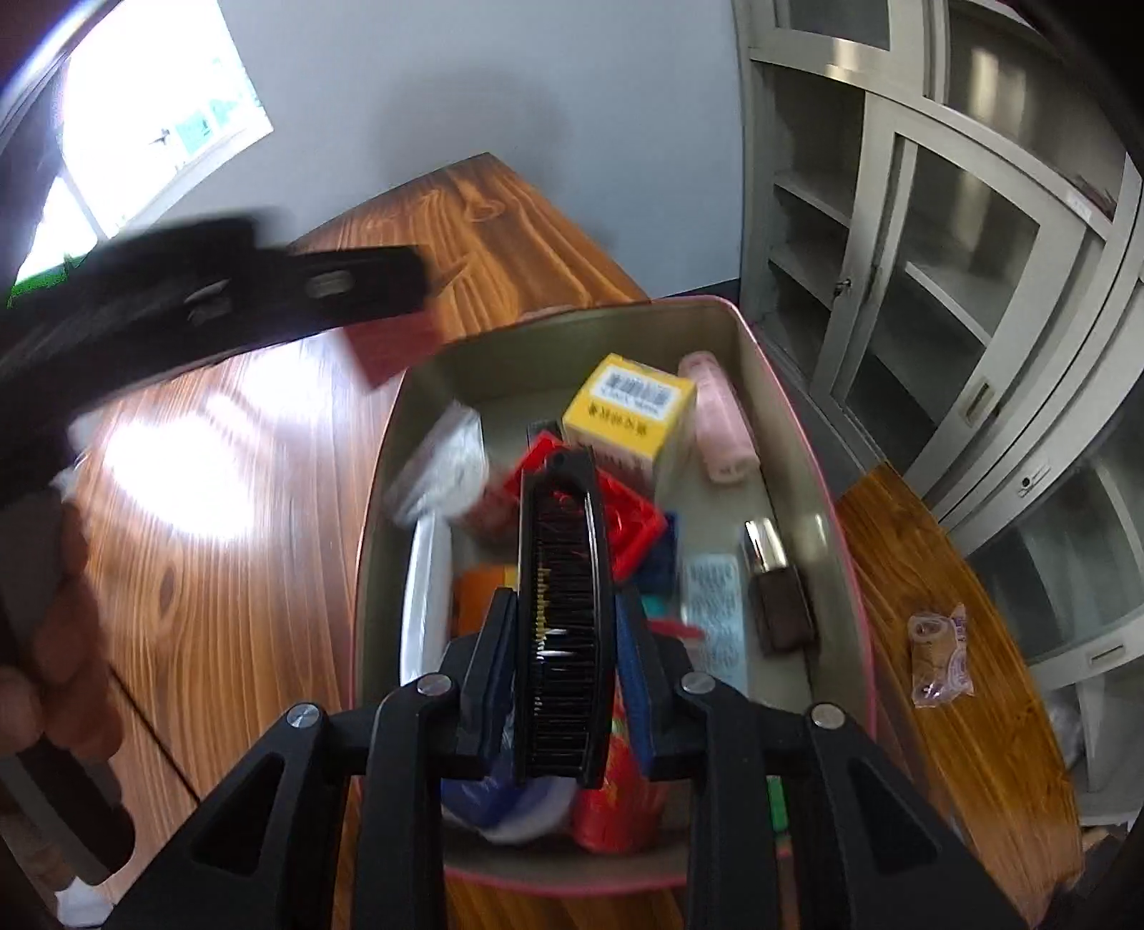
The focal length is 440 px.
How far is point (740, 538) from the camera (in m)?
0.20
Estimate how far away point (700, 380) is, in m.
0.22
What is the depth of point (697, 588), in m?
0.17
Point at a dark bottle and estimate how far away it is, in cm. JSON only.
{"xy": [780, 587], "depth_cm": 16.6}
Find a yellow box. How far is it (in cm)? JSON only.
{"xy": [630, 408], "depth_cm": 18.1}
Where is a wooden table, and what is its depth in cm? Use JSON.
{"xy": [215, 444], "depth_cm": 33.0}
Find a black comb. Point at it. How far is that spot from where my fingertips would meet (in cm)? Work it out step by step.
Where the fingertips would meet: at (567, 611), depth ≈ 12.9 cm
Black comb: at (565, 573), depth ≈ 10.9 cm
Forward = object depth − fingertip depth = 10.9 − 12.9 = -2.0 cm
Right of the fingertips ≈ -0.1 cm
Down from the fingertips ≈ -1.6 cm
Straight-line distance = √(forward² + right² + down²) = √((-2.0)² + (-0.1)² + (-1.6)²) = 2.6 cm
